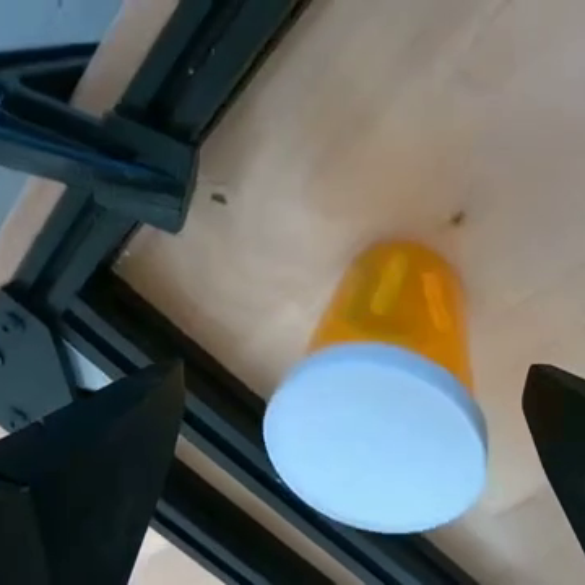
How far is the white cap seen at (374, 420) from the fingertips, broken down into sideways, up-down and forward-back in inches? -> right by 0.1 in / down by 0.1 in / back by 0.4 in
